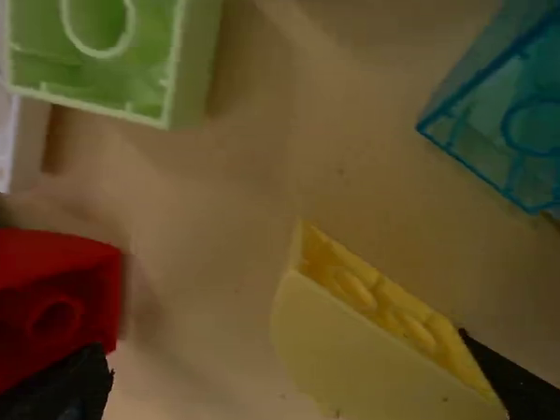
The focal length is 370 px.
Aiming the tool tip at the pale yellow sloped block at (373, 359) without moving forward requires 17mm to the right and 21mm up.
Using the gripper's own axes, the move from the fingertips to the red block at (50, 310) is 56mm to the left, 16mm up and 1mm forward.
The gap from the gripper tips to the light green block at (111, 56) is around 78mm.
